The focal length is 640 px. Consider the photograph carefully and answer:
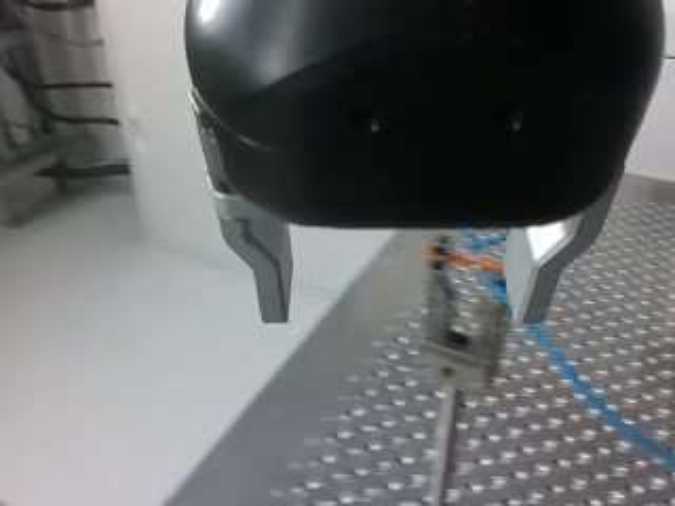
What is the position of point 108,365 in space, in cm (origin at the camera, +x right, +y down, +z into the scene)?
(-49.9, 24.7, 140.9)

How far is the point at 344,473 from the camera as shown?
355mm

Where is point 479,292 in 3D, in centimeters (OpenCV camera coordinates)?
(11.3, 3.1, 50.6)

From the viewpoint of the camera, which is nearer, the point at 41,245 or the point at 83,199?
the point at 41,245

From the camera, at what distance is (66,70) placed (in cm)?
189.8

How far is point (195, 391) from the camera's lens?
1.343 m

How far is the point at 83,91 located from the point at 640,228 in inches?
68.50

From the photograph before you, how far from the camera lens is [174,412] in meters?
1.294

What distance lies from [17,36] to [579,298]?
1.738 m

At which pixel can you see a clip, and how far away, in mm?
(458, 340), 261 mm

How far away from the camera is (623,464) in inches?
14.22

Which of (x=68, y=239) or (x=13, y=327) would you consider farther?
(x=68, y=239)

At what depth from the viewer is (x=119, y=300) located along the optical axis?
5.261ft

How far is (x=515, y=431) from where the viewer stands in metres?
0.384

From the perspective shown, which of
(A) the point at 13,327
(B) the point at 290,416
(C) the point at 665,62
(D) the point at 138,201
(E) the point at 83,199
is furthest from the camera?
(E) the point at 83,199

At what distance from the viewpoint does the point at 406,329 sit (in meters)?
0.464

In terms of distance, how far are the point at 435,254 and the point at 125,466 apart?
1104 millimetres

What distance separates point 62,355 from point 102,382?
0.143 meters
